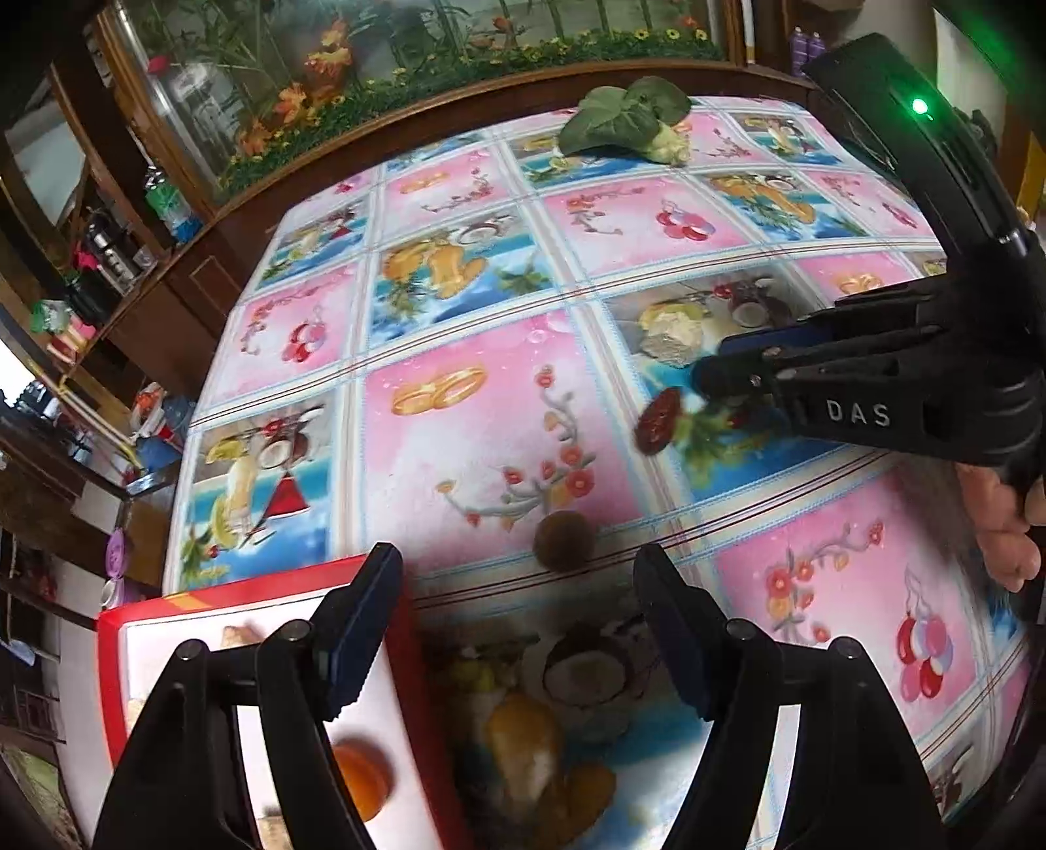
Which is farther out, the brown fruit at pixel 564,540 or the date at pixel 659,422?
The date
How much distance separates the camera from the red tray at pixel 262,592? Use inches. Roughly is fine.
5 in
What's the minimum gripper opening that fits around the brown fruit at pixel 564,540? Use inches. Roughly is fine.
1 in
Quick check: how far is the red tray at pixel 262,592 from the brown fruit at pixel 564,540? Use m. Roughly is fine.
0.13 m
